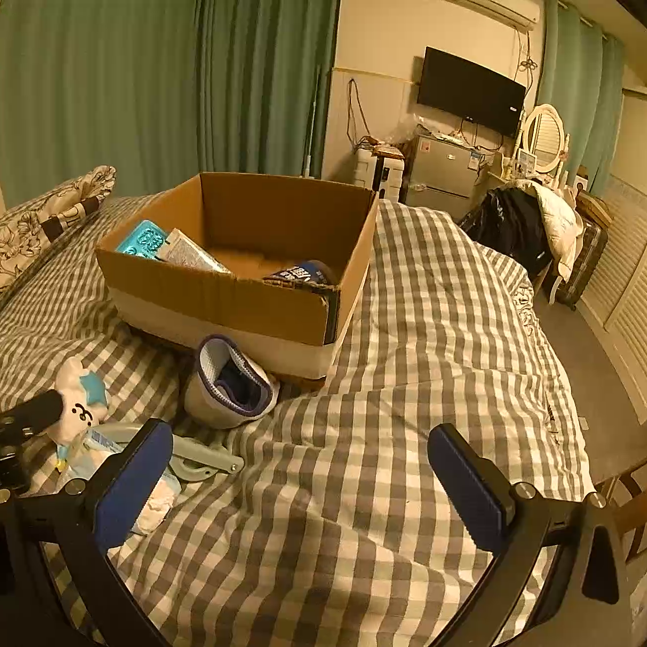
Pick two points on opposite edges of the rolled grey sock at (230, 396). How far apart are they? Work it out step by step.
Actual size ≈ 5.3 cm
Opposite edges: (193, 362), (256, 420)
Size in pixels = √((256 - 193)² + (420 - 362)²) = 86 px
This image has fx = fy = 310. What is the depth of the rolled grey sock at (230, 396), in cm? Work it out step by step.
Depth = focal length × actual size / size in pixels = 310 × 5.3 / 86 = 19.1 cm
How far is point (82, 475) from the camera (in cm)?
13.0
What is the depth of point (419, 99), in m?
1.397
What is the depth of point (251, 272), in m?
0.356
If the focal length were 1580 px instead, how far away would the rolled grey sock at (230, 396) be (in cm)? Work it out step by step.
Depth = focal length × actual size / size in pixels = 1580 × 5.3 / 86 = 97.4 cm
